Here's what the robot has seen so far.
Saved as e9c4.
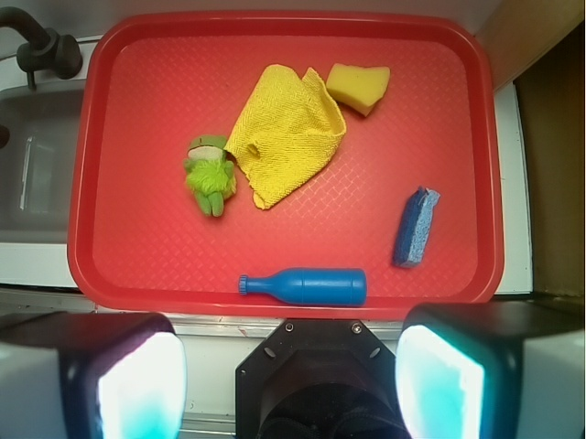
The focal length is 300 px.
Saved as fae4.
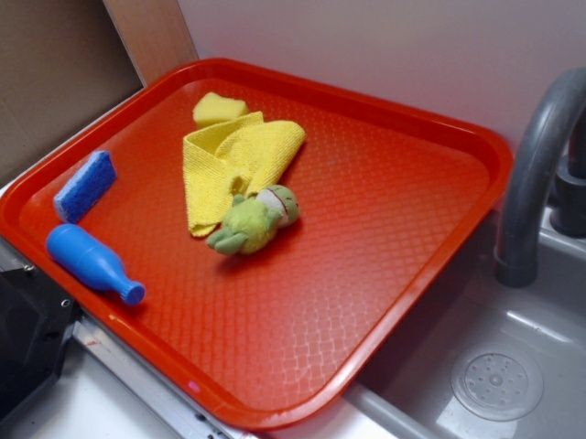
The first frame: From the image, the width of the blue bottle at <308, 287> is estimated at 0.031 m.
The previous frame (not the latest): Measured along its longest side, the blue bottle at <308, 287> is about 0.113 m.
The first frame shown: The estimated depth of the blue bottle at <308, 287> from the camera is 0.263 m.
